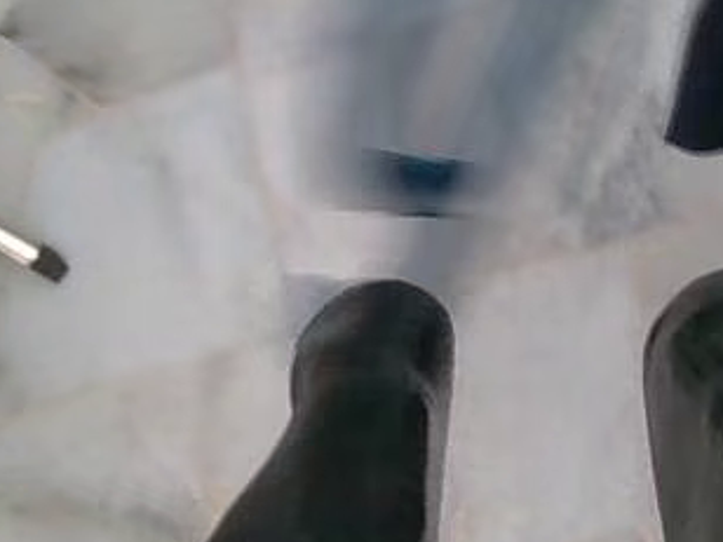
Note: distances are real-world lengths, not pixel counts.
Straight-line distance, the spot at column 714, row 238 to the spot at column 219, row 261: 458 millimeters.
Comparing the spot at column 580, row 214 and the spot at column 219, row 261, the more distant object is the spot at column 219, row 261.
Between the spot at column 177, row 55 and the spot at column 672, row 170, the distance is 522 millimeters.
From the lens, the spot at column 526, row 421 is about 748 millimeters away.
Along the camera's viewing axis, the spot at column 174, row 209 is 952 millimeters out.
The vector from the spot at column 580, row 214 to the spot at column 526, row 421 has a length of 176 millimeters.
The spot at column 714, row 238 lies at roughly 712 millimeters from the camera.
